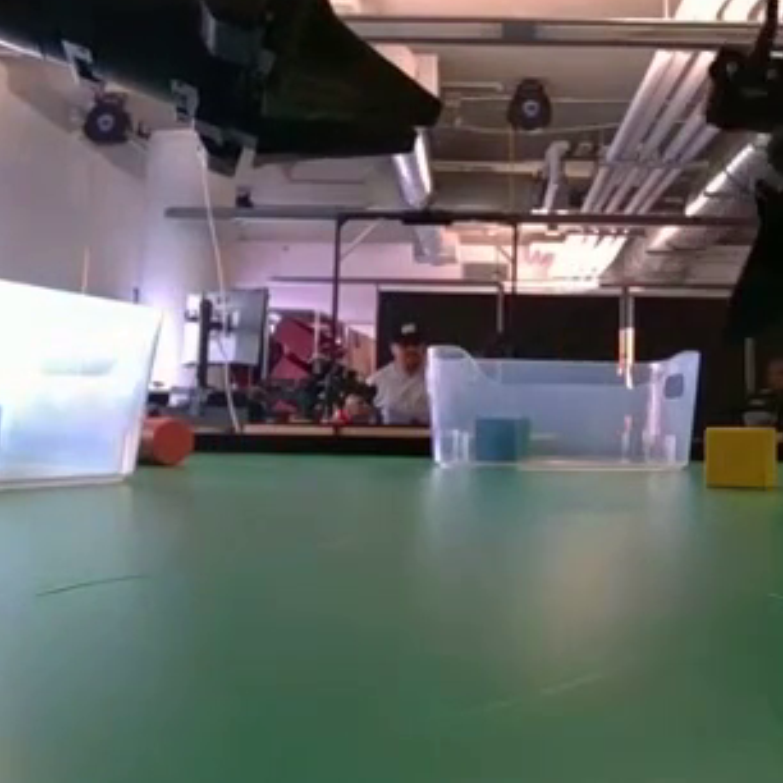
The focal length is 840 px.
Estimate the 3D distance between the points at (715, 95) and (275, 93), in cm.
21.1
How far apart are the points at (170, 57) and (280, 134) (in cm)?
6.5
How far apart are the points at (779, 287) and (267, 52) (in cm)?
24.0
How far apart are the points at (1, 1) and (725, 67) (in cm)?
30.1
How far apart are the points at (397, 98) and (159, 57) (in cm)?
9.5
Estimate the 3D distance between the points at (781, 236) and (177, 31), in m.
0.269
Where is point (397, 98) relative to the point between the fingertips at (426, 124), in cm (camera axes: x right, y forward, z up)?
-1.0, -3.0, 0.3
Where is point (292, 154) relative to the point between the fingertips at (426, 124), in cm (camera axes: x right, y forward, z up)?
-6.3, 1.3, -1.1
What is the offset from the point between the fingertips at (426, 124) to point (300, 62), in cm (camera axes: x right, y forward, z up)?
-4.7, -4.6, 1.3
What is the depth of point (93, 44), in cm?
32.4
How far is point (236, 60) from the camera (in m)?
0.289
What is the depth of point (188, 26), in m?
0.288
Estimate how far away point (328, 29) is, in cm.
33.4
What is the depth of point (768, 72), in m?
0.376
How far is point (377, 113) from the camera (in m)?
0.347
